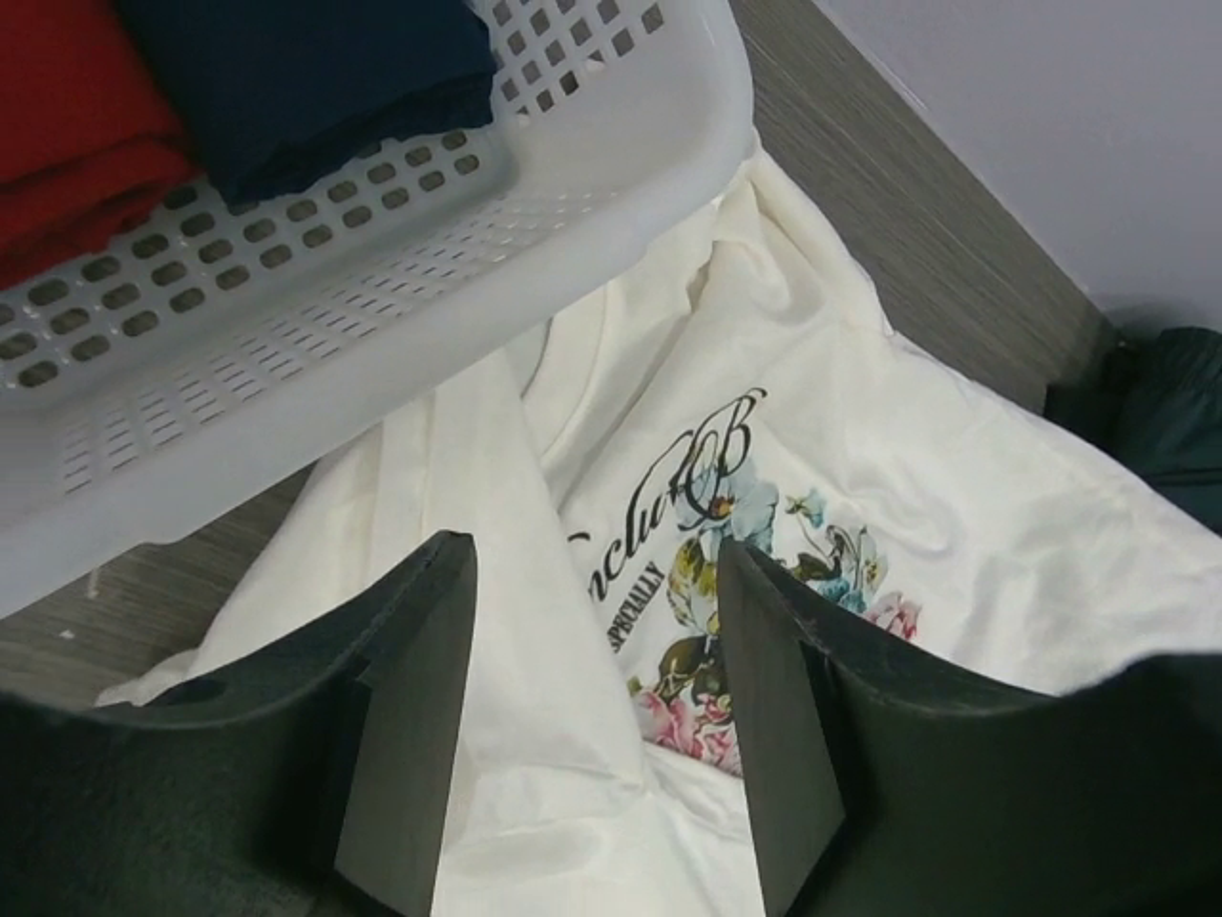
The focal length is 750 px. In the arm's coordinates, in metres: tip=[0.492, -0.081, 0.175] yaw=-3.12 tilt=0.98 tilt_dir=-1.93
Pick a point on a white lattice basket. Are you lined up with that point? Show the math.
White lattice basket: pixel (184, 363)
Going straight down, the gripper lands at: (411, 512)
Error right in the picture ≈ -0.073 m
Error up in the picture ≈ 0.048 m
Picture right, in the arm's axes = (cos(yaw), sin(yaw)) = (cos(-3.12), sin(-3.12)) = (-1.000, -0.022)
Picture up, in the arm's axes = (-sin(yaw), cos(yaw)) = (0.022, -1.000)
Move = error right × picture right + error up × picture up = -0.073 × (-1.000, -0.022) + 0.048 × (0.022, -1.000) = (0.074, -0.046) m
Goal = tip + move = (0.492, -0.081) + (0.074, -0.046) = (0.566, -0.127) m
Distance to move = √(0.074² + (-0.046)²) = 0.087 m
Lined up (within 0.02 m)? 0.087 ≥ 0.02, so no
